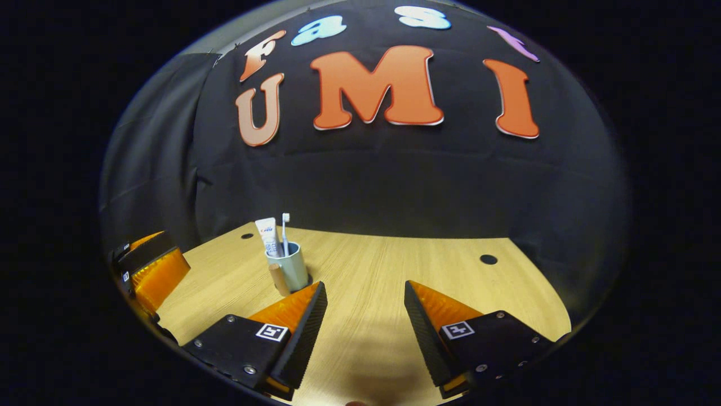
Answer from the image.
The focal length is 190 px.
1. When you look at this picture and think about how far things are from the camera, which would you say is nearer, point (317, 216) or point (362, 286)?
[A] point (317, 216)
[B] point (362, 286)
[B] point (362, 286)
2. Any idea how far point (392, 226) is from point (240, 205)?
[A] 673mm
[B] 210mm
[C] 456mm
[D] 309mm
[A] 673mm
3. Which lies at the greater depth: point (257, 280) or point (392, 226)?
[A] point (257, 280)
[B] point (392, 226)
[B] point (392, 226)
